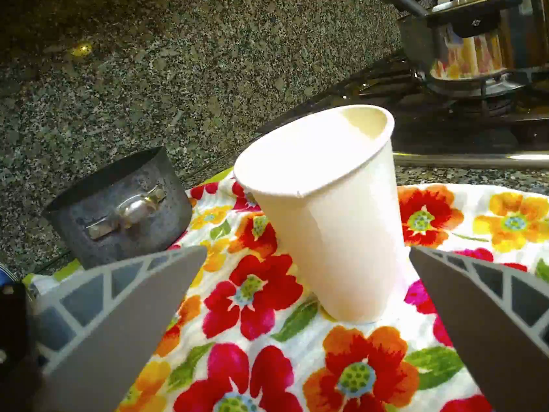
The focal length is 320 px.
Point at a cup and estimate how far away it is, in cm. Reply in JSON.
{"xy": [328, 222], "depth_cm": 13.3}
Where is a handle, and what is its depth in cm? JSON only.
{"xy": [143, 205], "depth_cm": 30.8}
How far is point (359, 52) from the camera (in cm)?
88.3
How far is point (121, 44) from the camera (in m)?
0.480
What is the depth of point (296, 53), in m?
0.728
